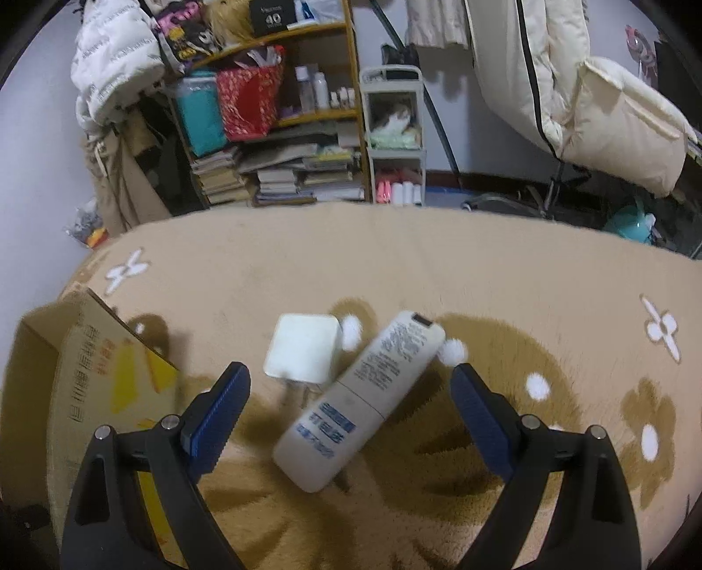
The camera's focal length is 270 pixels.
What's the distance from my viewpoint to the point at (494, 494)?
(A) 5 cm (B) 23 cm (C) 11 cm
C
How far from the camera would you say the point at (460, 215) is?
(A) 29 cm (B) 14 cm (C) 7 cm
A
Tell me which of the point at (508, 97) and the point at (327, 75) sits nearer to the lens.
(A) the point at (327, 75) (B) the point at (508, 97)
B
distance from camera to the point at (254, 188)?
(A) 49 cm (B) 96 cm
B
Estimate the camera's range to the point at (377, 125).
(A) 154 cm (B) 79 cm (C) 41 cm (D) 21 cm
B
How far from the camera would you say the point at (355, 256) is?
(A) 50 cm (B) 26 cm (C) 191 cm (D) 98 cm
B
